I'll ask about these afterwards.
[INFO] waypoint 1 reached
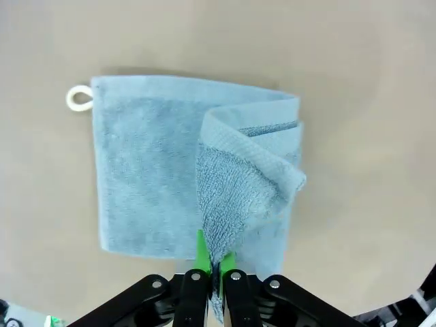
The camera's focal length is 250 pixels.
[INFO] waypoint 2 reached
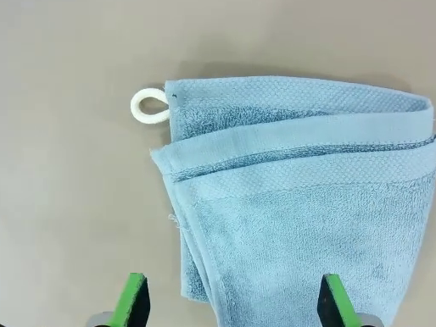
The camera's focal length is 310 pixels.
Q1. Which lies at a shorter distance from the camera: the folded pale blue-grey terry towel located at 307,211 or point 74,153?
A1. the folded pale blue-grey terry towel located at 307,211

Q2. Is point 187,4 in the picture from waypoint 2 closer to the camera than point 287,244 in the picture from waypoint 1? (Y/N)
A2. Y

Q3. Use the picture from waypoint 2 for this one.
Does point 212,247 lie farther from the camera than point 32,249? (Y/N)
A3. N

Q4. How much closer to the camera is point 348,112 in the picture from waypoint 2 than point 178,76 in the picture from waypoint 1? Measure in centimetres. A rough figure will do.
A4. 3 cm

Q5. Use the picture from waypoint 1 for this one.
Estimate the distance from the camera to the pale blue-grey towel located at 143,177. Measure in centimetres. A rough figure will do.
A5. approx. 22 cm

